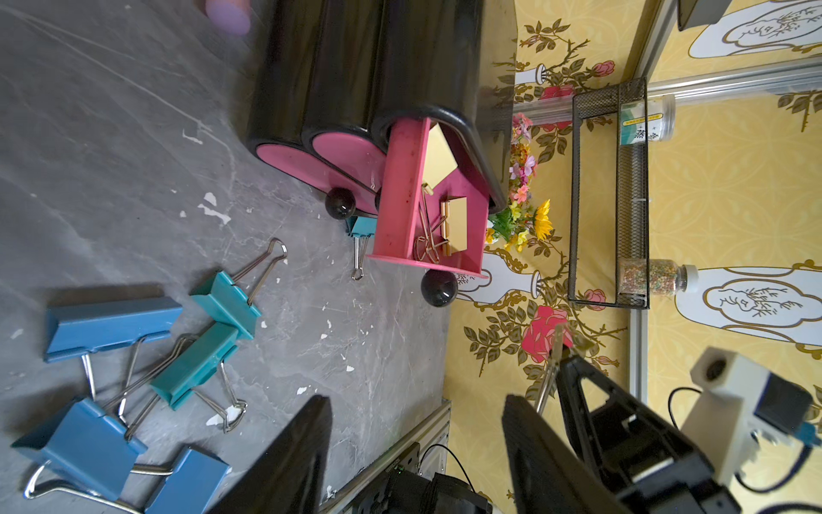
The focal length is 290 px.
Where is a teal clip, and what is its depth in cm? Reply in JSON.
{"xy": [221, 297], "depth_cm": 20.4}
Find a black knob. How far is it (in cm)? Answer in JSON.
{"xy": [438, 284], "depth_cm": 22.8}
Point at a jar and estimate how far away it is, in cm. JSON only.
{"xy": [674, 279], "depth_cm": 50.5}
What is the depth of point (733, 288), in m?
0.563
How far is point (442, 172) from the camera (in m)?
0.222
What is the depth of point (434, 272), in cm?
23.3
